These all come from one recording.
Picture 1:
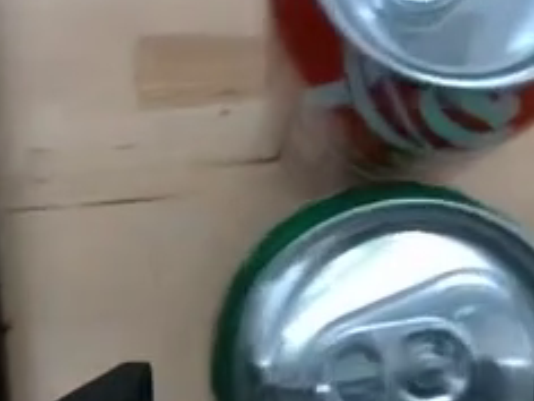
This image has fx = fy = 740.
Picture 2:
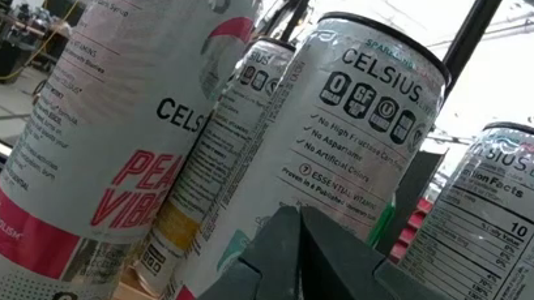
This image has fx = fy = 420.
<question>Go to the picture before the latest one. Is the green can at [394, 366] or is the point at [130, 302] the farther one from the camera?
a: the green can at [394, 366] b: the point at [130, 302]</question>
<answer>b: the point at [130, 302]</answer>
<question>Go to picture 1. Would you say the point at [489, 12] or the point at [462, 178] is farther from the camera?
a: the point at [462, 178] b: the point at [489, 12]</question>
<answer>a: the point at [462, 178]</answer>
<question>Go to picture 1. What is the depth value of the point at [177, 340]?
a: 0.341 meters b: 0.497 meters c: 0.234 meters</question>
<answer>c: 0.234 meters</answer>
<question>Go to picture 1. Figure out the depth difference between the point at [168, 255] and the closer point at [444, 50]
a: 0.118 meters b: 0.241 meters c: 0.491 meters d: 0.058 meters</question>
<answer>a: 0.118 meters</answer>
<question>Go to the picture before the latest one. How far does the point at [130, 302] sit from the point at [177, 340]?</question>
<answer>0.020 meters</answer>
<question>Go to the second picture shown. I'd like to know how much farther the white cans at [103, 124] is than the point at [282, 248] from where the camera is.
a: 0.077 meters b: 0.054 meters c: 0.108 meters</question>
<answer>b: 0.054 meters</answer>
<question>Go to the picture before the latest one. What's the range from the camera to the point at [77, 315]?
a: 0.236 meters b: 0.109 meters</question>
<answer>a: 0.236 meters</answer>
